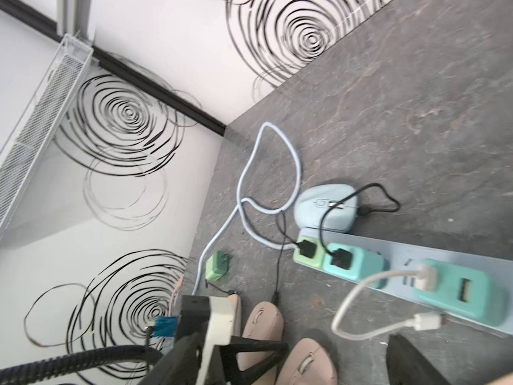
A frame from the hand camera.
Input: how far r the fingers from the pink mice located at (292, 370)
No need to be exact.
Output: ~215 mm
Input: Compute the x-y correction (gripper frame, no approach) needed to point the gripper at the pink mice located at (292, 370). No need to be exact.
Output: 2 mm left, 186 mm down
